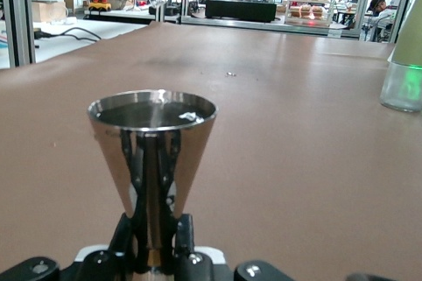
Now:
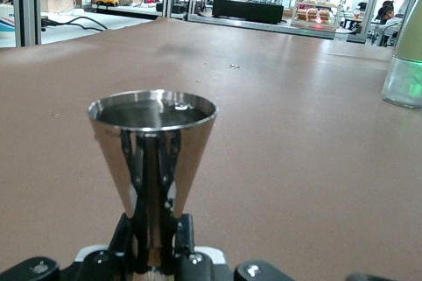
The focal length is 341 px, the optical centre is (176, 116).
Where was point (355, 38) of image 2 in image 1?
[349, 33]
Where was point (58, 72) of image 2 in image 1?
[54, 92]
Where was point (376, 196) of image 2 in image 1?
[382, 218]
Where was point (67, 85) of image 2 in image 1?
[64, 107]
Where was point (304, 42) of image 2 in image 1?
[298, 41]
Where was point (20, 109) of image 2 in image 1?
[18, 139]
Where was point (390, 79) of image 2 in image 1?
[387, 83]
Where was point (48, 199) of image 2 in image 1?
[52, 244]
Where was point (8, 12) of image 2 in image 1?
[0, 29]
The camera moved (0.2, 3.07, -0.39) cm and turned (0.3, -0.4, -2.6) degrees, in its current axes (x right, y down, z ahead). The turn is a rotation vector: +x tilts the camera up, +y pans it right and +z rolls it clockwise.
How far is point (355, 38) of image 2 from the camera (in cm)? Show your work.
Match in image 1: (349, 33)
Lens distortion: small
Without the rotation = (349, 33) rotated by (-0.3, 0.4, 2.6) degrees = (355, 43)
Shift in y = 43 - 38 = 5 px, too small to triangulate
Estimated depth ≈ 221.7 cm
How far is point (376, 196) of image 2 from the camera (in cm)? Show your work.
Match in image 1: (382, 218)
Lens distortion: small
Without the rotation = (382, 218) rotated by (-0.3, 0.4, 2.6) degrees = (381, 230)
Shift in y = 230 - 196 = 34 px
Pixels from centre = 230 - 116 = 114 px
Depth = (focal length * move down - pixels from centre * move ahead) / shift = (341 * 3.07 - 114 * (-0.39)) / 34 = (1046.87 - (-44.46)) / 34 = 1091.33 / 34 = 32.1 cm
